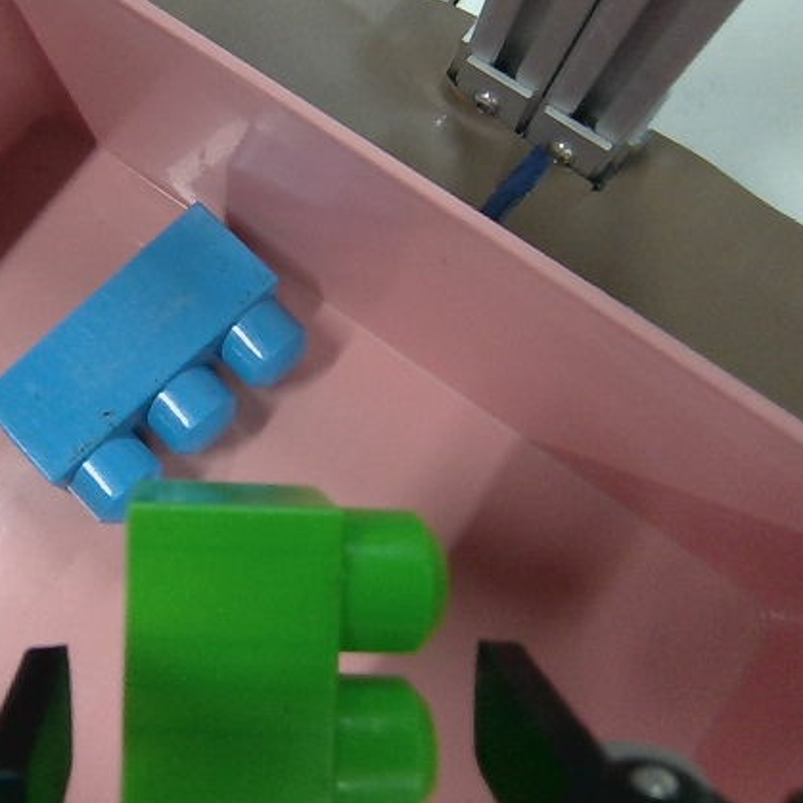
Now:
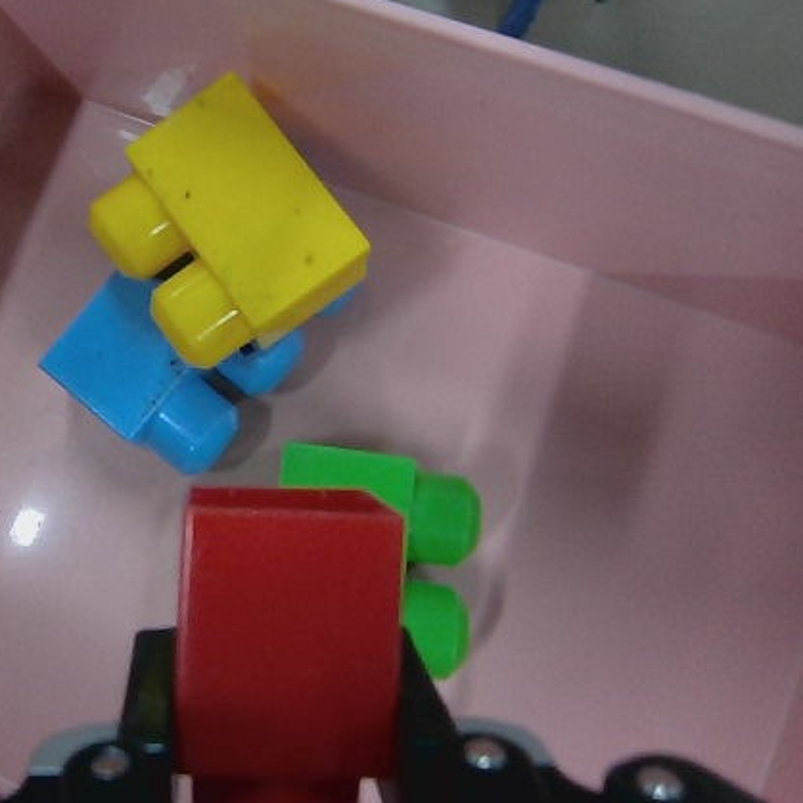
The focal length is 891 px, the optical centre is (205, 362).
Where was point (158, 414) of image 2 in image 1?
[84, 462]
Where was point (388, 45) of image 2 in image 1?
[369, 185]
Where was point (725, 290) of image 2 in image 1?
[633, 490]
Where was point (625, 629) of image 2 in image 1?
[460, 785]
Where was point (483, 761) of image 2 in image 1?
on the gripper
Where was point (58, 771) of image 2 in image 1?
on the gripper
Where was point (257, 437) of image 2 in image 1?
hidden
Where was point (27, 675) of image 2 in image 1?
out of view
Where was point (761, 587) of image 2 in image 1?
hidden
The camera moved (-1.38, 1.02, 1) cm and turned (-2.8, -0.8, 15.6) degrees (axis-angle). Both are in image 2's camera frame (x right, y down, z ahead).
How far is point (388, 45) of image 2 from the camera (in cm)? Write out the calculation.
In image 1: (369, 185)
Lens distortion: small
Without the rotation = (369, 185) rotated by (2.8, 0.8, -15.6) degrees = (323, 99)
Parallax in x = 323 − 388 = -65 px
Pixels from centre = 323 − 205 = 118 px
Depth = (focal length × move right − pixels from centre × move ahead) / parallax = (891 × (-1.38) − 118 × 1) / (-65) = (-1229.58 − 118) / (-65) = -1347.58 / (-65) = 20.7 cm
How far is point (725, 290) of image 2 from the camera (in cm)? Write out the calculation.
In image 1: (633, 490)
Lens distortion: small
Without the rotation = (633, 490) rotated by (2.8, 0.8, -15.6) degrees = (660, 325)
Parallax in x = 660 − 725 = -65 px
Pixels from centre = 660 − 205 = 455 px
Depth = (focal length × move right − pixels from centre × move ahead) / parallax = (891 × (-1.38) − 455 × 1) / (-65) = (-1229.58 − 455) / (-65) = -1684.58 / (-65) = 25.9 cm
